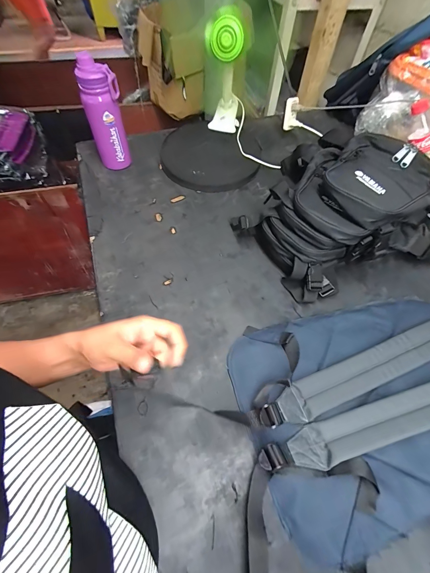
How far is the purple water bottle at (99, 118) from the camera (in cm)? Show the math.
Edge pixels: (87, 52), (116, 170)
True size ≈ 29.4 cm
Apparent size = √((116 − 87)² + (170 − 52)²) = 122 px
Focal length ≈ 260 px
Depth = focal length × true size ÷ apparent size = 260 × 29.4 ÷ 122 = 62.7 cm
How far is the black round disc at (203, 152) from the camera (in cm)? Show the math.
Edge pixels: (161, 165), (259, 165)
True size ≈ 27.4 cm
Apparent size = 259 − 161 = 98 px
Depth = focal length × true size ÷ apparent size = 260 × 27.4 ÷ 98 = 72.7 cm
